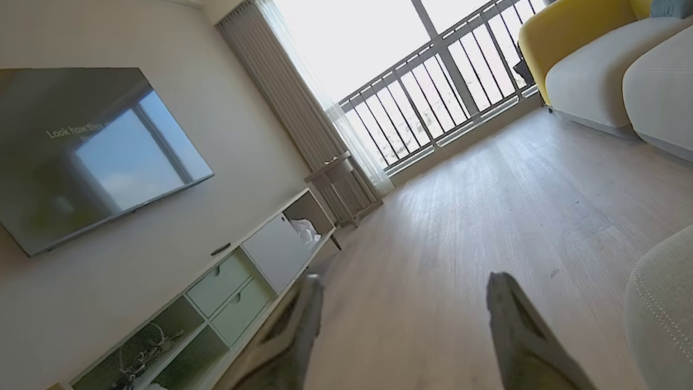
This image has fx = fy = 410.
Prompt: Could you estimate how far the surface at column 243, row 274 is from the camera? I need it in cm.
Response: around 183.6 centimetres

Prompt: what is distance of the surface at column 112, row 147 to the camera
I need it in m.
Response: around 2.025 metres

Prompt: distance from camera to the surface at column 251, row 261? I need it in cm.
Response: around 187.7 centimetres

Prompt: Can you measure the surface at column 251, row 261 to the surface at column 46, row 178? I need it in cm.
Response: around 82.2 centimetres

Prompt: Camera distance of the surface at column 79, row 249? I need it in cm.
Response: around 171.0 centimetres

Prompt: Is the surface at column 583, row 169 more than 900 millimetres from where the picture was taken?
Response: yes

